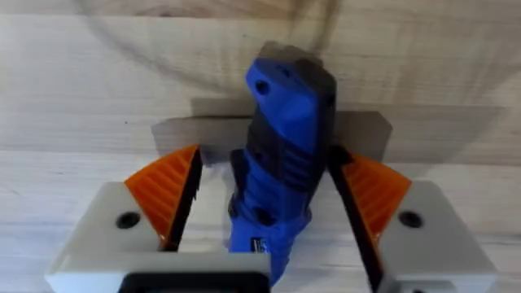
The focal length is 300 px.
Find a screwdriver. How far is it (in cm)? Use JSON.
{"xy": [280, 155], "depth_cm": 15.2}
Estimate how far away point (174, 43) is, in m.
0.154
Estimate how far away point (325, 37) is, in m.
0.150
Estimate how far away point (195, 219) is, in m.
0.249
